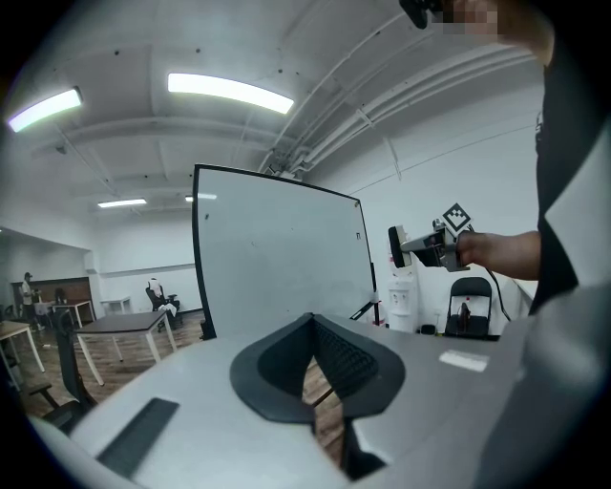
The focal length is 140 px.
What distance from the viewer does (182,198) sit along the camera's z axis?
343.1 centimetres

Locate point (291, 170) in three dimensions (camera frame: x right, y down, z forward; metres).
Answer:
(-0.310, -1.429, 2.633)

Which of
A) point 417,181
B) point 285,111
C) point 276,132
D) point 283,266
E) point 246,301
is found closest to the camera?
point 246,301

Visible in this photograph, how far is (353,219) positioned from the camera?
1.12m

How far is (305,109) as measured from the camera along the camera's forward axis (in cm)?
180.8

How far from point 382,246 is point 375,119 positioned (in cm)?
167.6

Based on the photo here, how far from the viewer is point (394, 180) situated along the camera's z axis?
65.26 inches

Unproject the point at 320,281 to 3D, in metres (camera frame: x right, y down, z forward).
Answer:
(0.071, 0.210, 0.784)

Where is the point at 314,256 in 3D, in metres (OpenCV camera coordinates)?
(0.038, 0.071, 0.782)

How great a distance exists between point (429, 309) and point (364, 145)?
2507 mm

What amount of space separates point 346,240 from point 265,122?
8.058 feet

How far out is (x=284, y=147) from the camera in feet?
8.32

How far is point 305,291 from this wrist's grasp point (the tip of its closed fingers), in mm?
629

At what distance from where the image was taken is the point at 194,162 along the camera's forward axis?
246.8 cm

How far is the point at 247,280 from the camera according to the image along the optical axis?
0.53 m

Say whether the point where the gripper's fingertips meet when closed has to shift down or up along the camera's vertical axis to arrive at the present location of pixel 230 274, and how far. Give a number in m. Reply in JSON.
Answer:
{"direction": "down", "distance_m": 0.062}

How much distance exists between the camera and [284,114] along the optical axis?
1861 mm

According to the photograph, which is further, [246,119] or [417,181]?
[246,119]

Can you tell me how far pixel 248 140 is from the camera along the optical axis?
7.181 ft

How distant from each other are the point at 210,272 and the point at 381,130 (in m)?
2.60

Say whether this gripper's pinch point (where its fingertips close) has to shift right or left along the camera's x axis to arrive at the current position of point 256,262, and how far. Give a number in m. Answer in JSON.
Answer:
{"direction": "left", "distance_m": 0.217}

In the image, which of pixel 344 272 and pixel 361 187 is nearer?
pixel 344 272

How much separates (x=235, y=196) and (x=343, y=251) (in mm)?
729

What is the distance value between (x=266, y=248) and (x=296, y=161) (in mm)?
2373

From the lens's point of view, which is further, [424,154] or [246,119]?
[246,119]

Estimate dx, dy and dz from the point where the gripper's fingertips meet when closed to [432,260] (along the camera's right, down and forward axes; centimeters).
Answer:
(32.4, -0.9, 20.0)

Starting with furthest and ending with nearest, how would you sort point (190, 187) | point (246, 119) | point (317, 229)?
1. point (190, 187)
2. point (246, 119)
3. point (317, 229)
